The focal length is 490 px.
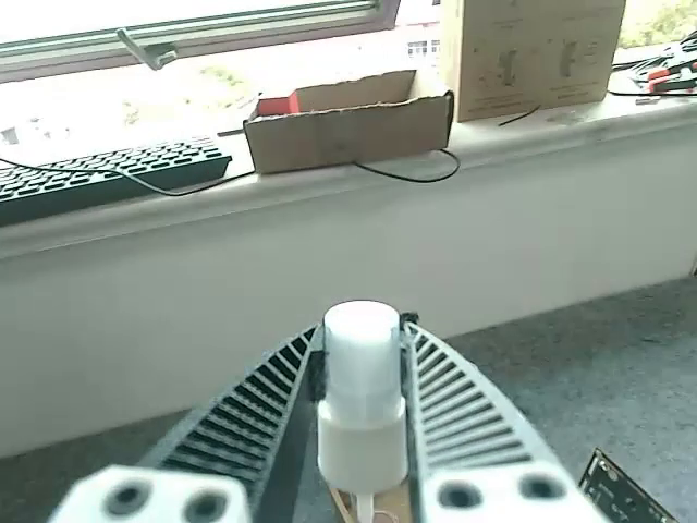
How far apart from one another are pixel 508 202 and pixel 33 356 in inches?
21.15

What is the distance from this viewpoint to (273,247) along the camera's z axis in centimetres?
52.0

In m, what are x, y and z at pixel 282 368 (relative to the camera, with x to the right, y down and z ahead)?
(-0.015, 0.025, 0.116)

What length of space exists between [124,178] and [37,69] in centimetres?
52.7

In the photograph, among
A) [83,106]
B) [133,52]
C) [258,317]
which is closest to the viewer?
[258,317]

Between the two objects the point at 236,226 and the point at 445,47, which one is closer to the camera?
the point at 236,226

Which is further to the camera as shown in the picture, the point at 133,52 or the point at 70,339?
the point at 133,52

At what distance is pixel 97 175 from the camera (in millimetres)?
441

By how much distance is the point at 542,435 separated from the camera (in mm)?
500

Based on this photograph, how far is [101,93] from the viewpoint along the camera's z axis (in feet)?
3.431

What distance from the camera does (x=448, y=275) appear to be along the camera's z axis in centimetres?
60.0

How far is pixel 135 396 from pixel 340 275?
0.871 ft

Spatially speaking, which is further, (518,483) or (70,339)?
(70,339)

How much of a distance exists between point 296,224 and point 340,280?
88 millimetres

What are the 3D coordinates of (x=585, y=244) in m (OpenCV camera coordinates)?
(0.307, -0.022, 0.639)

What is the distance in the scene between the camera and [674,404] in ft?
1.692

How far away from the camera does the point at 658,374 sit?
557 millimetres

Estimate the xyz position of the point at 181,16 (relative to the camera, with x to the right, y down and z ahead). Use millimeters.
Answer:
(-276, -404, 817)

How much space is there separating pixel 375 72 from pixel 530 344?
37.8 cm

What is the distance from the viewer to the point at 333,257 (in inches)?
21.47

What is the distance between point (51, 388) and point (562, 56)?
2.154 ft

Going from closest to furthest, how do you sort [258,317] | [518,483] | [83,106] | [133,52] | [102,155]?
[518,483] < [102,155] < [258,317] < [133,52] < [83,106]

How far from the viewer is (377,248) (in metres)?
0.556
